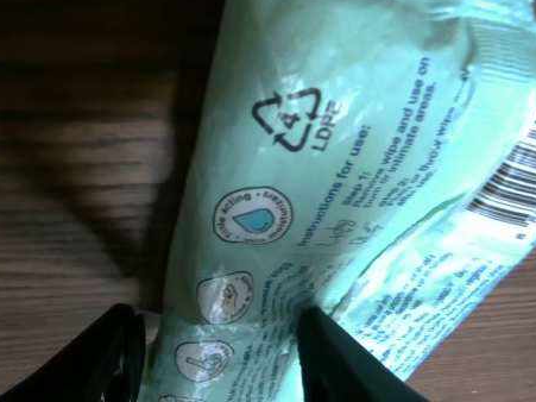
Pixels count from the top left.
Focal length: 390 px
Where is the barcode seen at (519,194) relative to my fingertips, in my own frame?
right: 2.2 inches; up: 1.6 inches; back: 0.4 inches

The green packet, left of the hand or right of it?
right

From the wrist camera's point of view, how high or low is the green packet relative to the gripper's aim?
up: 1.9 inches

